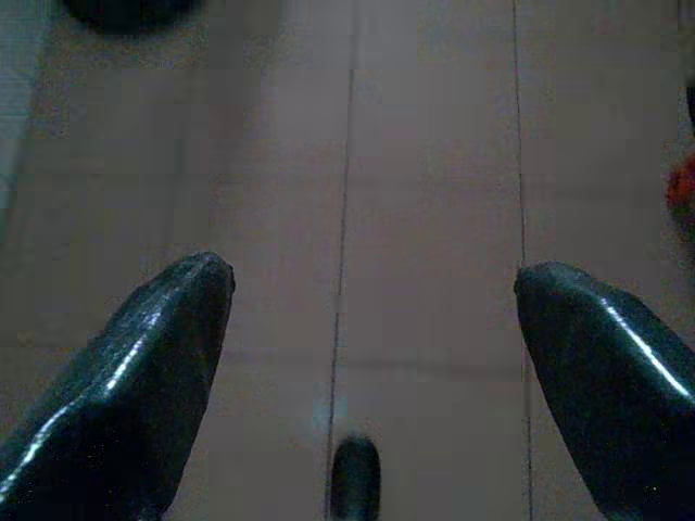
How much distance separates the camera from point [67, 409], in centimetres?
Roughly 5.7 centimetres.
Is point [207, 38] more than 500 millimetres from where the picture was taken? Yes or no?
yes
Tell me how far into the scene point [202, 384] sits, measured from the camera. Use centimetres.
Maybe 8.1 centimetres.
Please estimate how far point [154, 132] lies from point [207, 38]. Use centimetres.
I'd say 22.8 centimetres.
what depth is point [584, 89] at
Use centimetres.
Roughly 82.0 centimetres from the viewpoint.
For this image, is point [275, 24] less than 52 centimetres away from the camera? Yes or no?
no
